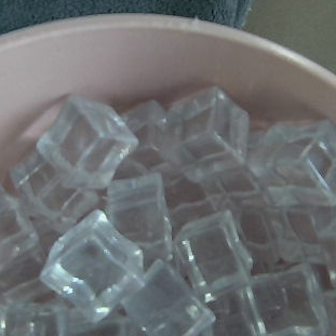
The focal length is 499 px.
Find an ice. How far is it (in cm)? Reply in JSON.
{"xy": [93, 264], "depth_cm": 16.7}
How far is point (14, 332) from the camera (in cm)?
15.8
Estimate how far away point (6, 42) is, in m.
0.124
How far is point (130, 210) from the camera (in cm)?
16.7
